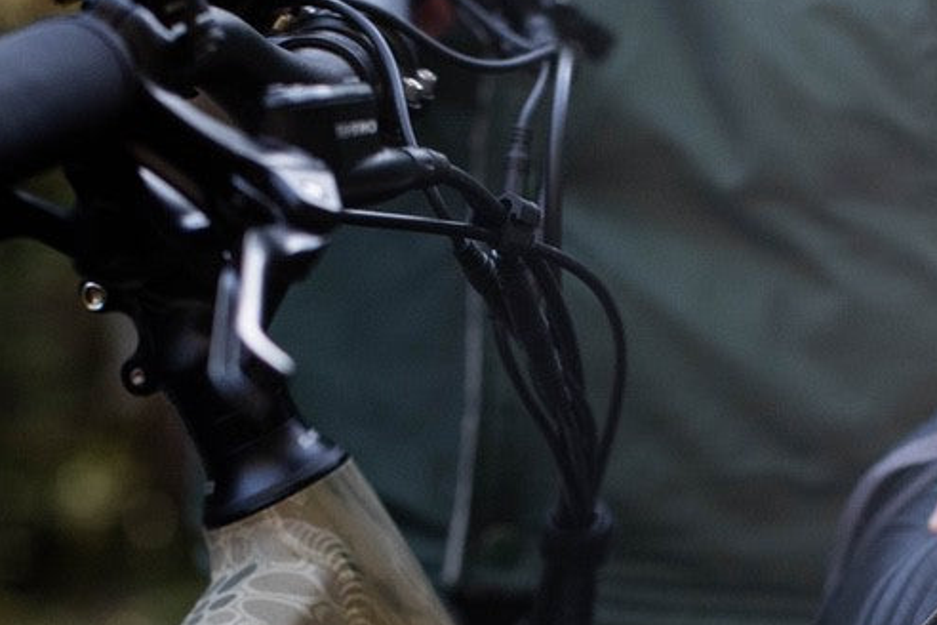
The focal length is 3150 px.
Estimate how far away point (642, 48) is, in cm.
138.8
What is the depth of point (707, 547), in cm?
142.3
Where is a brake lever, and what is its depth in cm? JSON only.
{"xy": [252, 307], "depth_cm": 93.6}
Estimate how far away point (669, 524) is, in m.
1.42
